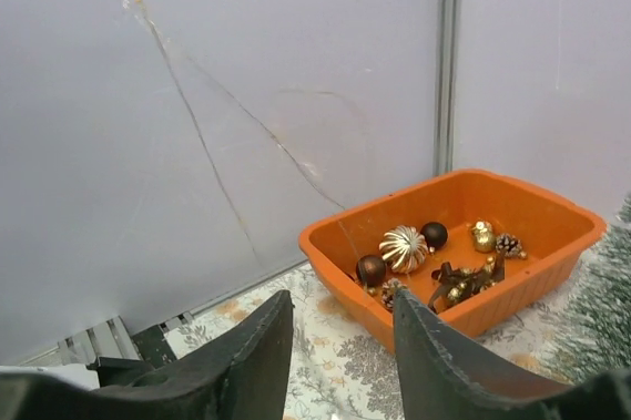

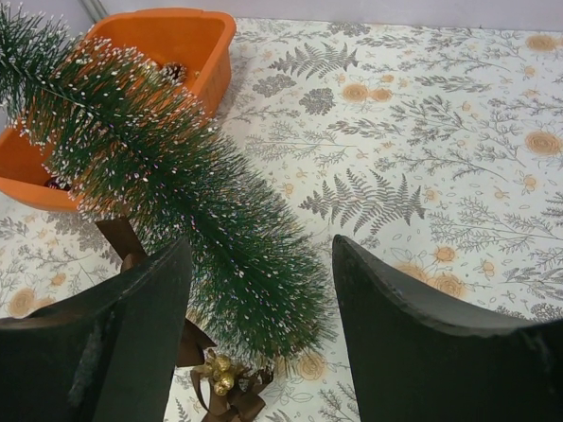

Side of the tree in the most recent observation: left.
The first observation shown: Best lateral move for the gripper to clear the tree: left.
